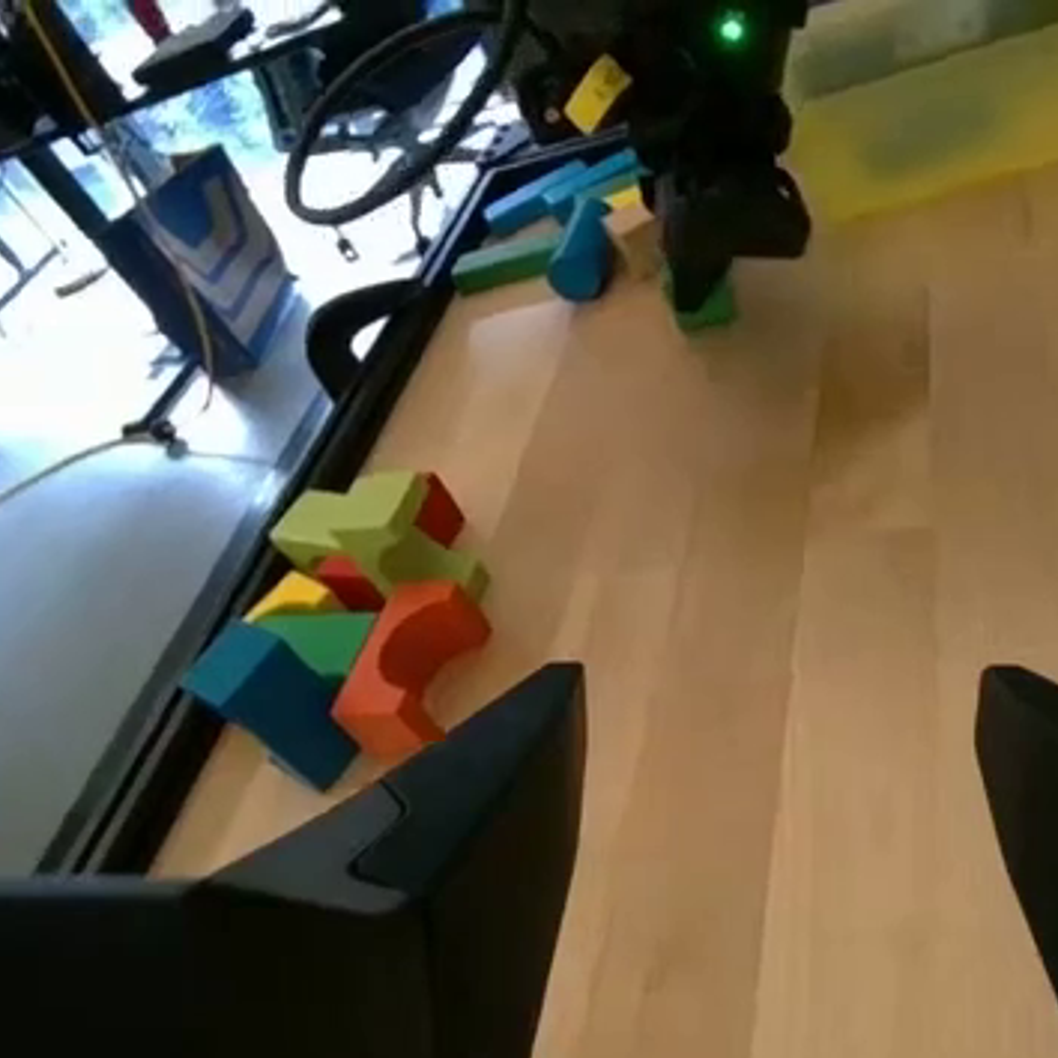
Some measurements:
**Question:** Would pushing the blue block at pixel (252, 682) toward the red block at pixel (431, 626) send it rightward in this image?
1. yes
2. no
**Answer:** 1. yes

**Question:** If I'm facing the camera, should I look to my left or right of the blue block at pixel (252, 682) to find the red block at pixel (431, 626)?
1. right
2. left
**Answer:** 2. left

